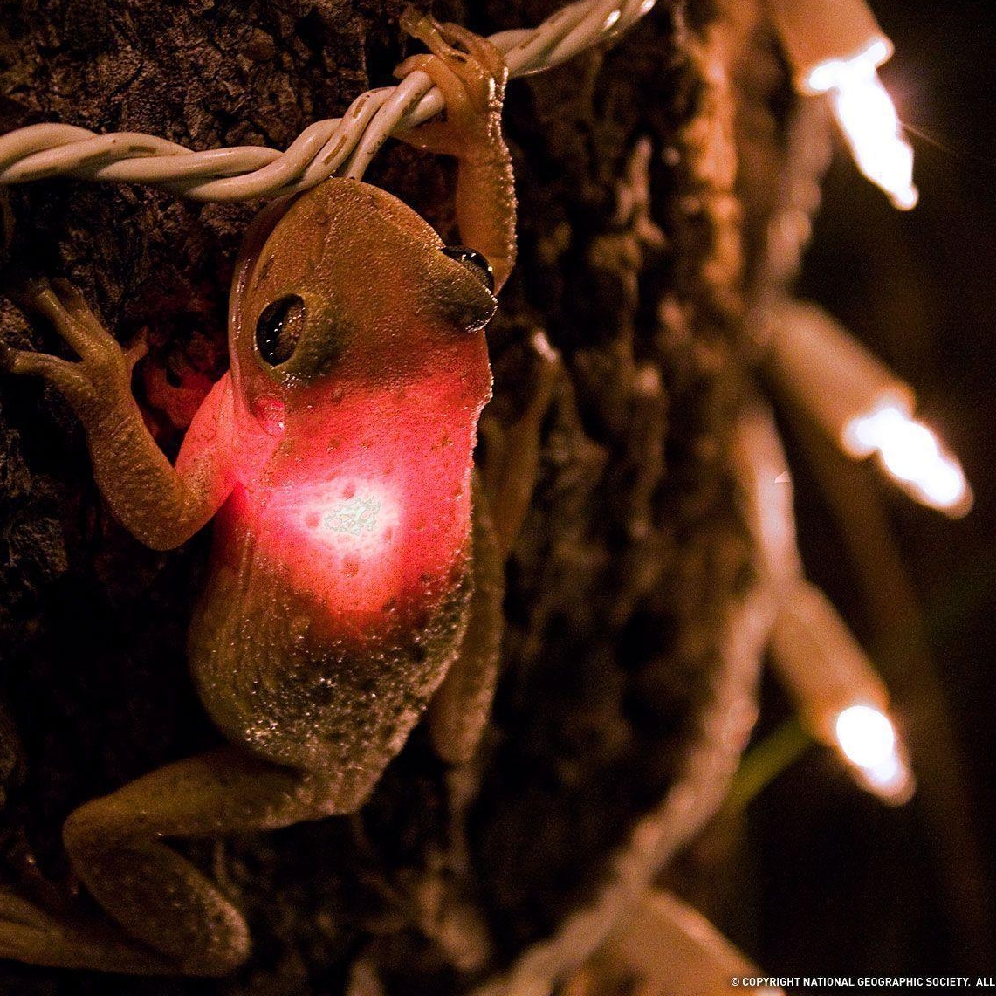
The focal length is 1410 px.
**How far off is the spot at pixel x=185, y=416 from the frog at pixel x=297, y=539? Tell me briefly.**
Just about 0.6 inches.

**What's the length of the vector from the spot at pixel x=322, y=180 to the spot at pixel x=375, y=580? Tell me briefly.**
Close to 1.3 inches.

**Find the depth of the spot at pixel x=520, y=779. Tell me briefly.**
6.3 inches, roughly.

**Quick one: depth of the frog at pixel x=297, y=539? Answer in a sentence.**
That's 4.5 inches.

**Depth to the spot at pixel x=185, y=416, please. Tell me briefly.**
4.6 inches or so.

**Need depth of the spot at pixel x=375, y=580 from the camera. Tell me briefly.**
4.6 inches or so.

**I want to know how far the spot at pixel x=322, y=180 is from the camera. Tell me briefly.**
Approximately 4.2 inches.

